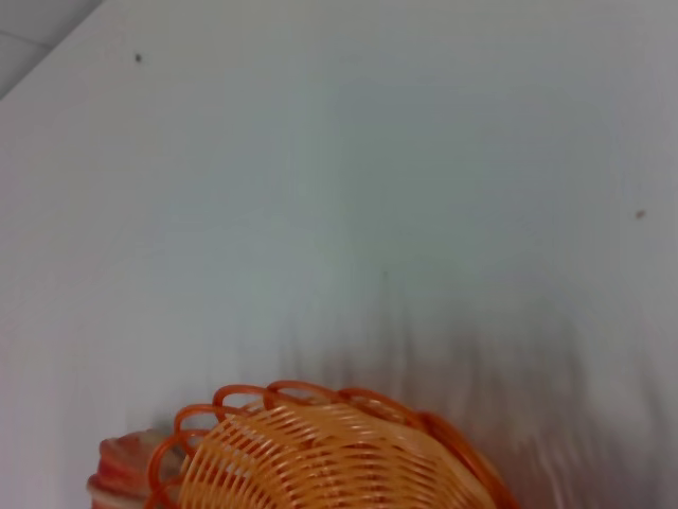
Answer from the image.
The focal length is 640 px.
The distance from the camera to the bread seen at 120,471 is 0.297 m.
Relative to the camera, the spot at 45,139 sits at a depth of 0.444 m.
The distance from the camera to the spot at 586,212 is 0.195 m.
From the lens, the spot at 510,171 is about 0.212 m away.
